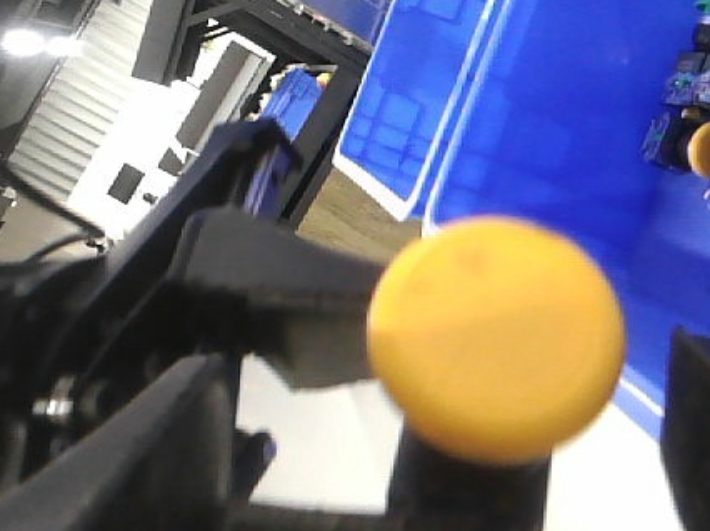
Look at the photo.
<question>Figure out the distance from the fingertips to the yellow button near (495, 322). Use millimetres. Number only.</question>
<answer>14</answer>
